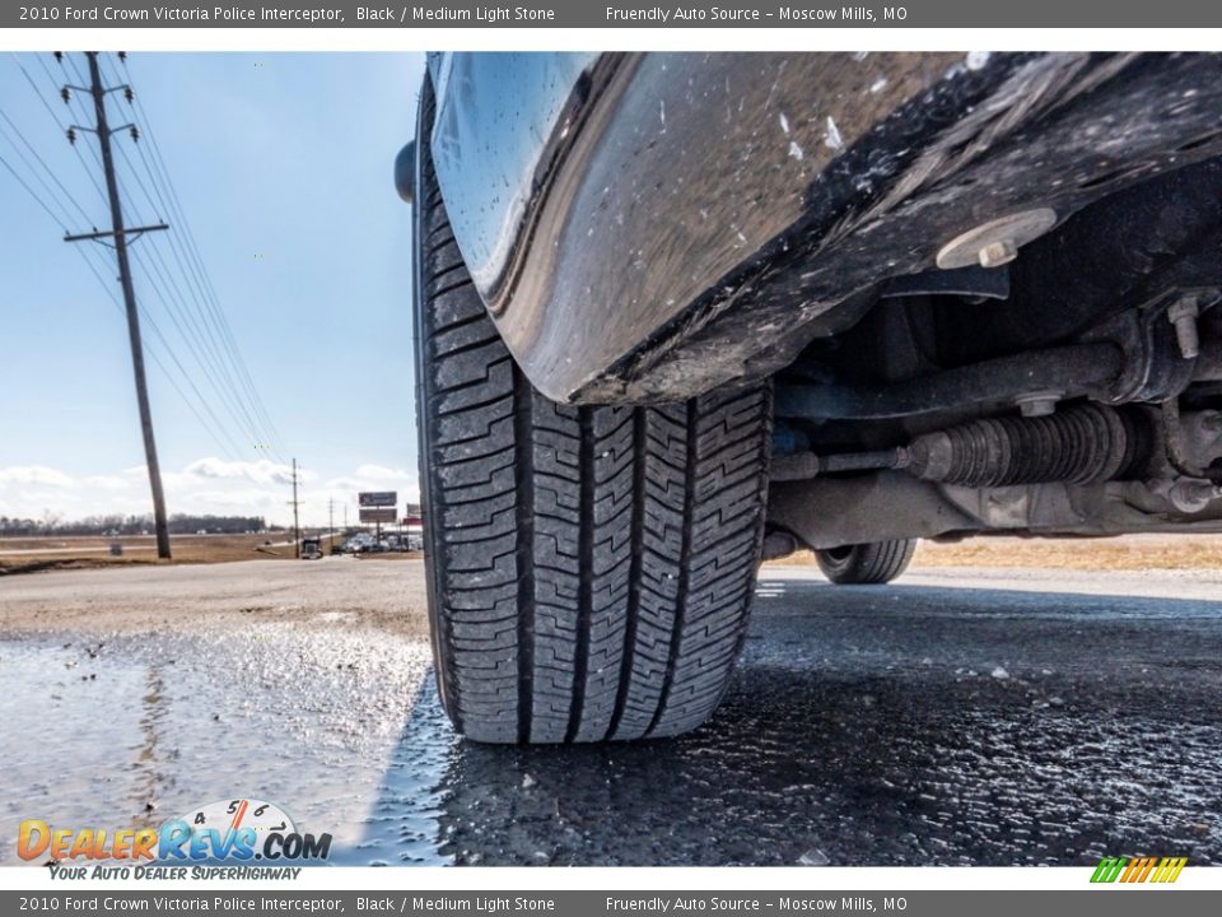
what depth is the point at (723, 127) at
29.5cm

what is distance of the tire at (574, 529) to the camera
55.5cm

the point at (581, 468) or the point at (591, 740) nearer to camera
the point at (581, 468)

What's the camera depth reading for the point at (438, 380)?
53.5cm

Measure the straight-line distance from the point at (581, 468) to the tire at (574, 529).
4.3cm

